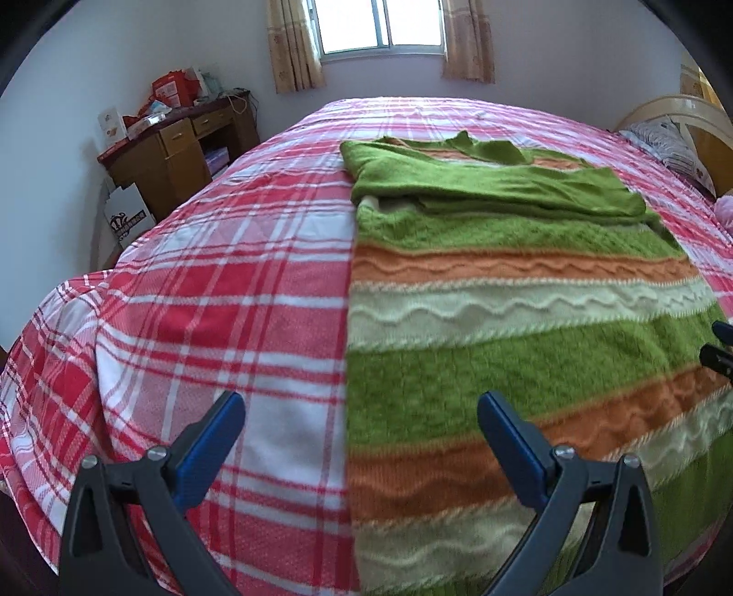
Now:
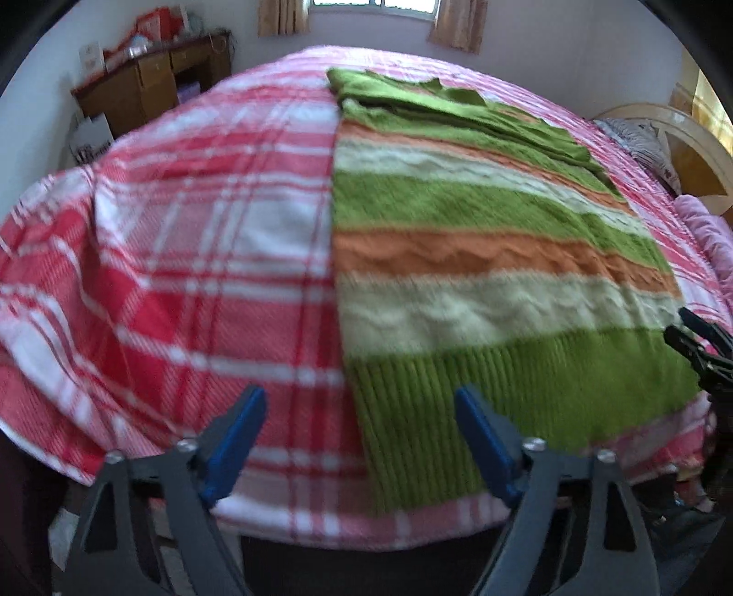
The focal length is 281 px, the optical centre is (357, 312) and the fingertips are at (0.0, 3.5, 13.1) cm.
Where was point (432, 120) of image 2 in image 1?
[469, 211]
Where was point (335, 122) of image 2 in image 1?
[349, 243]
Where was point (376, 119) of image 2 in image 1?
[399, 231]
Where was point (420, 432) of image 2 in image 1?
out of view
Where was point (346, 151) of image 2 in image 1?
[361, 308]
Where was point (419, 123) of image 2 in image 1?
[454, 221]
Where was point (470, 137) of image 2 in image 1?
[519, 234]
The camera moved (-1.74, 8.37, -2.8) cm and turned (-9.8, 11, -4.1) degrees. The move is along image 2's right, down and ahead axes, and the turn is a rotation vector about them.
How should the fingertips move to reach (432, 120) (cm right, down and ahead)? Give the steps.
Same point in image 1: (469, 211)
Lens distortion: too large to triangulate
Depth: about 22.8 cm
Right of the camera: about 7.6 cm
Down from the camera: about -19.3 cm
Offset = (right, down, depth) - fingertips = (7.6, -19.3, 22.8) - (0.0, 3.5, 13.1) = (7.6, -22.8, 9.7) cm
If I closed now, would that point be between the fingertips? no
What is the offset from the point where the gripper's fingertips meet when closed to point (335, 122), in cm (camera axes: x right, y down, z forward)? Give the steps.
Same point in image 1: (349, 243)
Lens distortion: too large to triangulate
Depth: about 21.0 cm
Right of the camera: about -2.0 cm
Down from the camera: about -17.0 cm
Offset = (right, down, depth) - fingertips = (-2.0, -17.0, 21.0) - (0.0, 3.5, 13.1) = (-2.0, -20.5, 7.9) cm
If I closed now, would that point be between the fingertips? no
